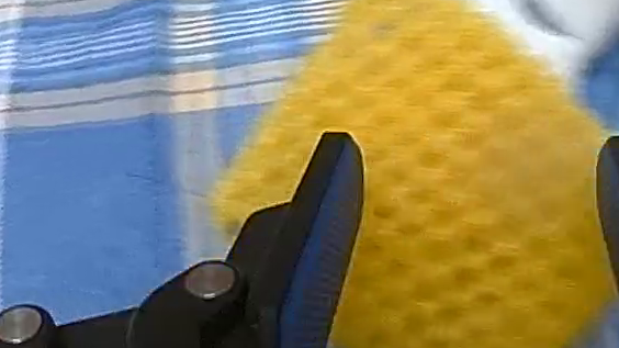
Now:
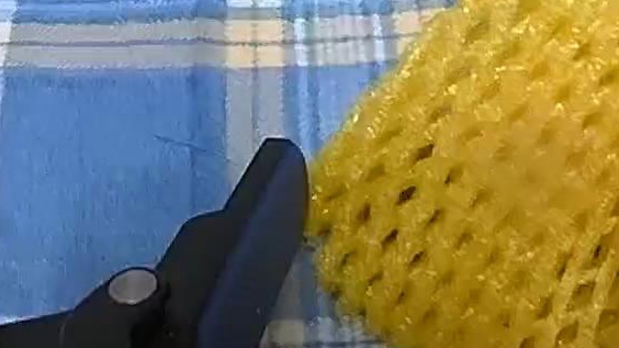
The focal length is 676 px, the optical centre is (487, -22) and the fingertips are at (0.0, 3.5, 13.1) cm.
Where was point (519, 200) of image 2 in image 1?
[393, 201]
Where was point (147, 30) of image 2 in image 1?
[113, 88]
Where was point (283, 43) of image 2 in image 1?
[220, 88]
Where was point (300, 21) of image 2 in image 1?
[233, 69]
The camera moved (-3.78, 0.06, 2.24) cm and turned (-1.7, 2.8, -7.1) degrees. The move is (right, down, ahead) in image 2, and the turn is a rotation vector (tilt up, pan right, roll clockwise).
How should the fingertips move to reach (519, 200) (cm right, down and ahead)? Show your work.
In image 1: (393, 201)
Lens distortion: small
With the camera's turn undone = (393, 201) rotated by (1.7, -2.8, 7.1) degrees = (334, 166)
Shift in x = 334 - 519 = -185 px
Pixels from centre = 334 - 487 = -153 px
Depth = (focal length * move right - pixels from centre * move ahead) / shift = (676 * (-3.78) - (-153) * 2.24) / (-185) = (-2555.28 - (-342.72)) / (-185) = -2212.56 / (-185) = 12.0 cm
Right of the camera ≈ 0.6 cm
Down from the camera ≈ 4.1 cm
Offset = (right, down, depth) - fingertips = (0.6, 4.1, 12.0) - (0.0, 3.5, 13.1) = (0.6, 0.6, -1.1) cm
Would the fingertips close on that exact spot? yes
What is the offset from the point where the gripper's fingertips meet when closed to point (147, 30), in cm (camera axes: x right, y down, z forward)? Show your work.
In image 1: (113, 88)
Lens distortion: too large to triangulate
Depth by eye ≈ 13.7 cm
Right of the camera ≈ -7.6 cm
Down from the camera ≈ 1.2 cm
Offset = (right, down, depth) - fingertips = (-7.6, 1.2, 13.7) - (0.0, 3.5, 13.1) = (-7.6, -2.3, 0.6) cm
Would the fingertips close on that exact spot? no
